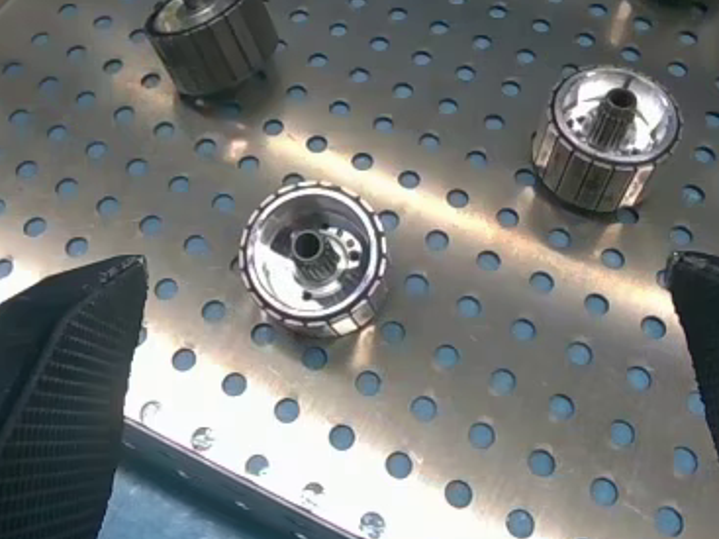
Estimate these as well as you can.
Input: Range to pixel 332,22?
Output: about 27.3 cm
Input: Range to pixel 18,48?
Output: about 26.0 cm
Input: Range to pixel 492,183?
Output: about 24.3 cm
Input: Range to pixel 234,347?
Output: about 21.6 cm
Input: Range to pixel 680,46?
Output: about 27.2 cm
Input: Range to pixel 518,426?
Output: about 20.9 cm
